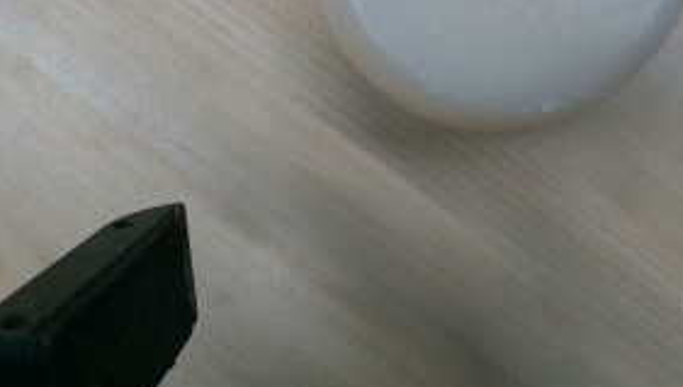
Q: how far away is pixel (x=271, y=380) from the camera in this shot
Give it in centimeters.
A: 13.7 centimeters
Q: I need the actual distance from pixel (x=69, y=130) to pixel (x=579, y=169), not the on-screen one. Give it in centimeters.
A: 12.4 centimeters
Q: From the camera's point of view, is pixel (x=81, y=278) or pixel (x=302, y=259) farther away?
A: Pixel (x=302, y=259)
Q: Could you estimate how far pixel (x=628, y=290) is from the camera? Give it in centimeters.
A: 12.4 centimeters
Q: How far does pixel (x=579, y=169) lie from the point of view of this shot? Give it in centimeters.
A: 12.2 centimeters
Q: From where this photo was taken, how far away is pixel (x=69, y=130)? Give it in centimeters.
A: 13.5 centimeters
Q: How far is pixel (x=193, y=74) from me, looking through this camera? Give it in centimeters.
A: 13.0 centimeters
Q: In the actual world, pixel (x=302, y=259) is how far from pixel (x=81, y=278)? Give it in centimeters.
A: 6.7 centimeters
